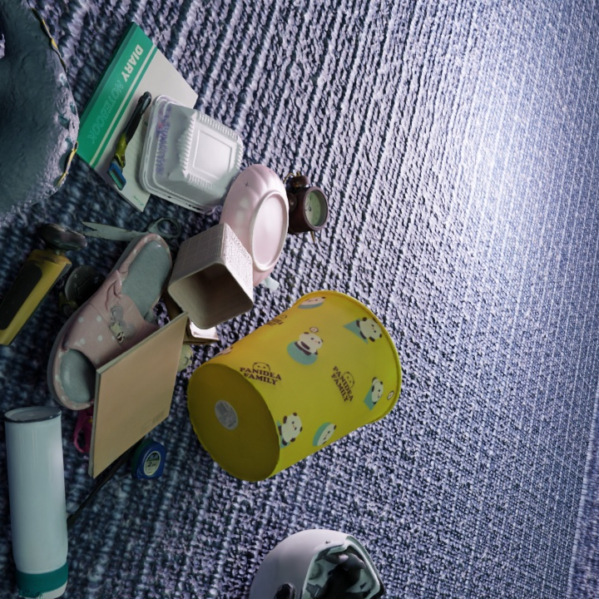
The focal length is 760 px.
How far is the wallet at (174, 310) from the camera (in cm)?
107.0
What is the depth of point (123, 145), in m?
0.990
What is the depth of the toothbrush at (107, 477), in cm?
101.0
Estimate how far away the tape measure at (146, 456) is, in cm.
105.7
